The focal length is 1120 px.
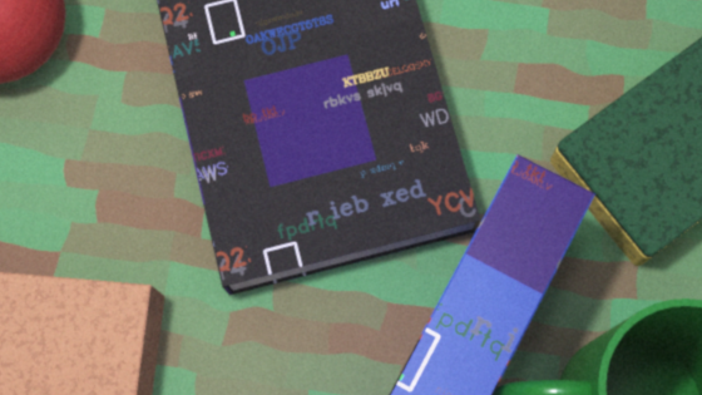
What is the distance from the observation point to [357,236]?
1.817 ft

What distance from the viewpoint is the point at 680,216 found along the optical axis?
0.549 m

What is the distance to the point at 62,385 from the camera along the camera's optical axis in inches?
20.92

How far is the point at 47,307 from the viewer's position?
0.540 meters

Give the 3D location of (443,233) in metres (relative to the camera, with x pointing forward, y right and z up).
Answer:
(0.575, 0.047, -0.019)

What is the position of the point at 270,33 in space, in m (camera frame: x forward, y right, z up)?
(0.580, -0.042, 0.085)

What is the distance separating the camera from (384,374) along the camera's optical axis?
56.6cm

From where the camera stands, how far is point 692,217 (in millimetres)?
548

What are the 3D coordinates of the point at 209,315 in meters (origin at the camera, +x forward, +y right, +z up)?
(0.575, -0.072, -0.060)

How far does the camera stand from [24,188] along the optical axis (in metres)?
0.594

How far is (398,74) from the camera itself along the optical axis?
573 millimetres

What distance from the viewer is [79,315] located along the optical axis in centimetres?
53.9

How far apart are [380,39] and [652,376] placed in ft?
0.712
